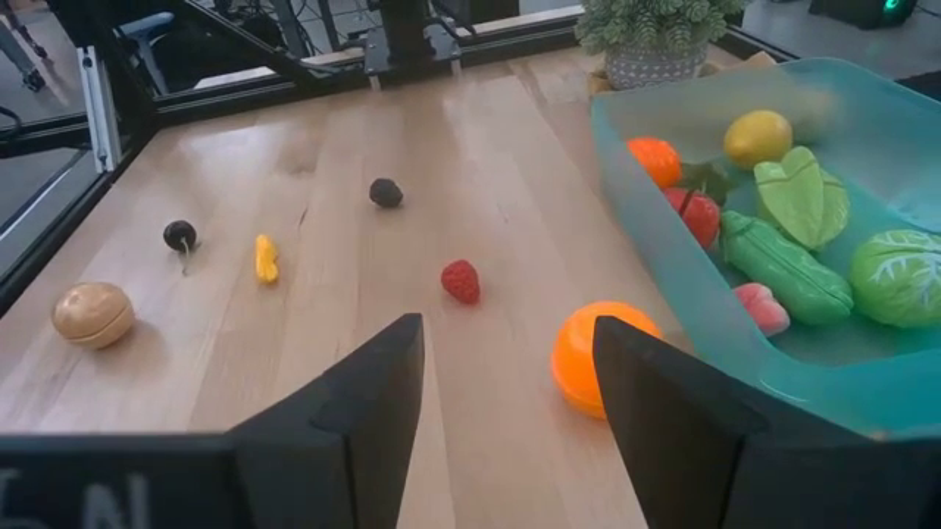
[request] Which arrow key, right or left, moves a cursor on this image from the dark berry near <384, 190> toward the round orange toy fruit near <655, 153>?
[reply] Right
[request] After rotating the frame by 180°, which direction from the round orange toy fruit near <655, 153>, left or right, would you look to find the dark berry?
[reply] Right
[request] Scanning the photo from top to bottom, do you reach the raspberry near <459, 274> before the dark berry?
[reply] No
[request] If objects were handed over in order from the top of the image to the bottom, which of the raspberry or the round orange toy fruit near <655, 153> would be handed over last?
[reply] The raspberry
